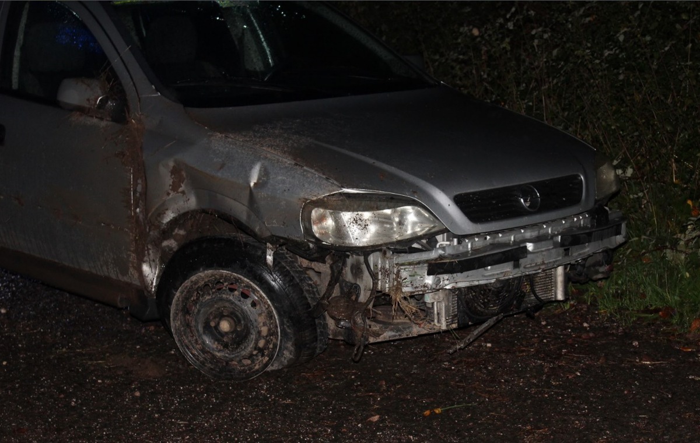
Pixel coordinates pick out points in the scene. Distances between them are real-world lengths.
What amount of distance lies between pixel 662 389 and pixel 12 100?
12.0 feet

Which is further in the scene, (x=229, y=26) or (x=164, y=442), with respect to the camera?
(x=229, y=26)

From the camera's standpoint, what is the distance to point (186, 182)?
4402 millimetres

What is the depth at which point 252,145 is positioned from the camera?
4.29 m

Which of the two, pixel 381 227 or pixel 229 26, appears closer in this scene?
pixel 381 227

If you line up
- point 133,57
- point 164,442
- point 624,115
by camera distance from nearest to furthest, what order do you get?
point 164,442, point 133,57, point 624,115

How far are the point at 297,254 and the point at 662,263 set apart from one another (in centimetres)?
266

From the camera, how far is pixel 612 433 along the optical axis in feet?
12.8

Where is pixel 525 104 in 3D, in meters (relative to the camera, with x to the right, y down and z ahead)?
(1.43, -0.95, 7.65)

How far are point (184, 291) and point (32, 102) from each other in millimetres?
1383

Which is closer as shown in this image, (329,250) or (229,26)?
(329,250)

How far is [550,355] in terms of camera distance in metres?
4.84

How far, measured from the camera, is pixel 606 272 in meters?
4.82

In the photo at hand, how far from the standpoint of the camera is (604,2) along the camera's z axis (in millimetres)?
7859

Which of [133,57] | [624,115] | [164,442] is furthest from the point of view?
[624,115]

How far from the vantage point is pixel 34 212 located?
5.09 m

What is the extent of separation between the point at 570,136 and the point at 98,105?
7.91 feet

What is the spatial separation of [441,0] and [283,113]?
5835mm

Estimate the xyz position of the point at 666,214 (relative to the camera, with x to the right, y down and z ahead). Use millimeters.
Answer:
(2082, -48, 6203)

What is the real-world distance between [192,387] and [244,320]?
0.45 metres

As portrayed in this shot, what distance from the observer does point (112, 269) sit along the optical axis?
4.85 meters

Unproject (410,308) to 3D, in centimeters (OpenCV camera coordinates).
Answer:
(27, 39, 418)

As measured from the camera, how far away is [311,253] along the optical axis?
4.13 meters
